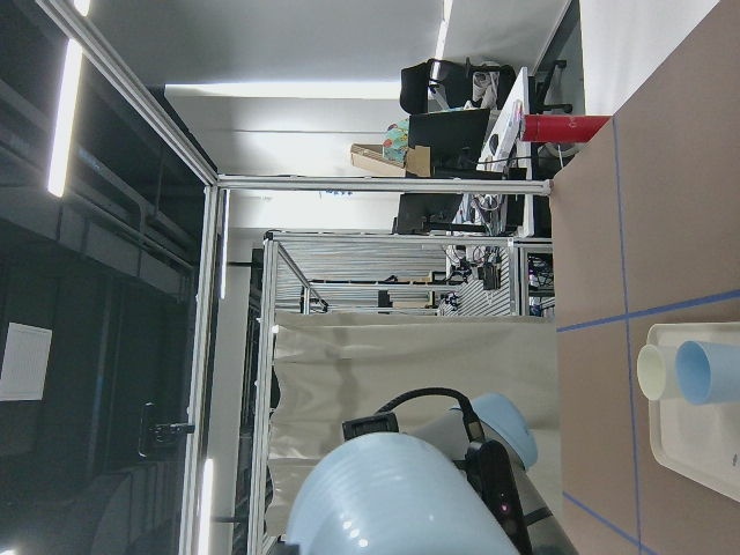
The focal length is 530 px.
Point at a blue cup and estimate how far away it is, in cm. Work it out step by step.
Pixel: (708, 367)
Edges: (707, 342), (707, 402)
Size in the image = 402 - 342 = 60 px
Actual size ~ 6.9 cm
Distance from the camera = focal length * actual size / size in the image = 530 * 6.9 / 60 = 61.0 cm
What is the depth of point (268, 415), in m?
1.916
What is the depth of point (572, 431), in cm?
125.2
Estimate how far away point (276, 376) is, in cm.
198.0
